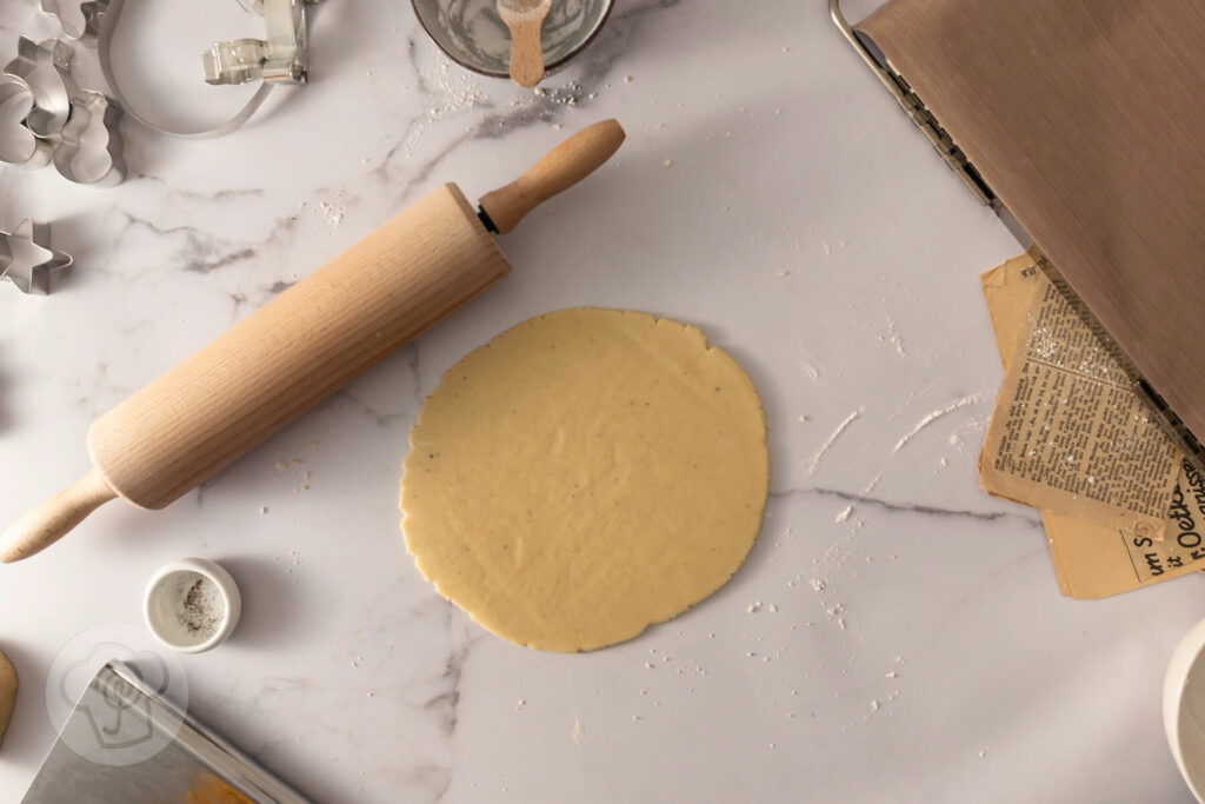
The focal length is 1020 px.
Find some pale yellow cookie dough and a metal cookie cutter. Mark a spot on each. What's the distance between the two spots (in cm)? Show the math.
Pale yellow cookie dough: at (586, 476), depth ≈ 58.8 cm
Metal cookie cutter: at (92, 141), depth ≈ 60.2 cm
Offset in the image plane ≈ 35.2 cm
Depth offset = 60.2 - 58.8 = 1.4 cm
Distance = √(offset in the image plane² + depth offset²) = √(35.2² + 1.4²) = 35.2 cm
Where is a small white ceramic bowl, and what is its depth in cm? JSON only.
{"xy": [192, 605], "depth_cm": 60.0}
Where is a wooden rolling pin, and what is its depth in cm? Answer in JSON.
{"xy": [304, 347], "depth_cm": 54.5}
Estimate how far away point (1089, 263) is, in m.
0.550
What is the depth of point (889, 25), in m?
0.546
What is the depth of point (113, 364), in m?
0.603
